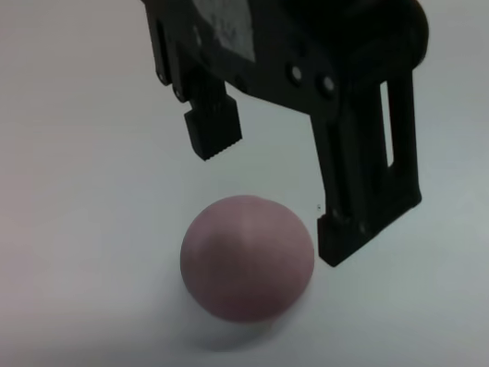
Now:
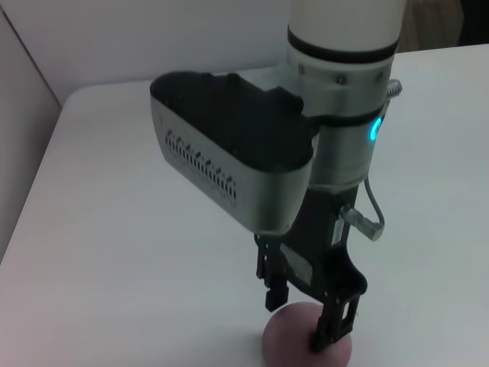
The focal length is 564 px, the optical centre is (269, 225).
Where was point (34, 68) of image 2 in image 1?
out of view
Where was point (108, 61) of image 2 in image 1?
out of view
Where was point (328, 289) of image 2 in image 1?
moved
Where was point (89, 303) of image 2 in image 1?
out of view
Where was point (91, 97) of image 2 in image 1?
out of view
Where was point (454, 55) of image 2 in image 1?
out of view
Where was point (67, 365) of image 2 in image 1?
out of view
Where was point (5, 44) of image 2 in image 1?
out of view
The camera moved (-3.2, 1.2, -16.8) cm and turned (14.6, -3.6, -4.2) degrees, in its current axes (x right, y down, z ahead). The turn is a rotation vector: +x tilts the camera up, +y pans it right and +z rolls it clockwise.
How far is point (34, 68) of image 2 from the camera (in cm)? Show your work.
Same point in image 1: out of view, so can't triangulate
Depth ≈ 84.4 cm
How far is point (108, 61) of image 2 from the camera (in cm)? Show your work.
Same point in image 1: out of view, so can't triangulate
Depth ≈ 83.8 cm
